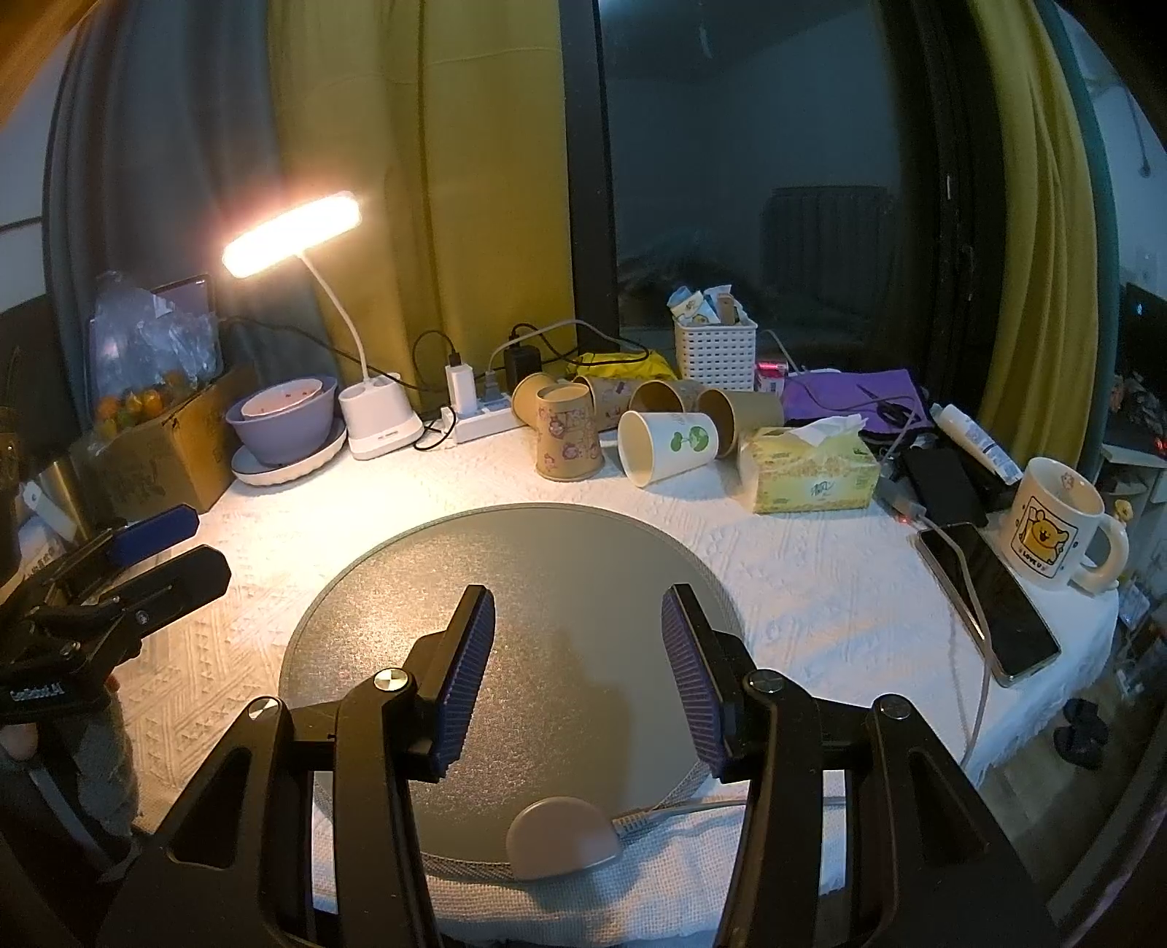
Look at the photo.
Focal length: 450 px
What are the coordinates, in m, of the patterned brown cup in a camera-centered frame with axes x right, y down, z forward? (-0.010, -0.042, 0.436)
Assuming the axes x right, y down, z forward, what is the location of the green sprout in m relative to the camera? (0.083, -0.029, 0.403)
Report x, y, z in m for the lit desk lamp, relative to the camera, with axes x right, y down, z forward. (-0.285, -0.243, 0.333)
in camera coordinates (x right, y down, z forward), what is the position of the power strip? use m. (-0.121, -0.068, 0.557)
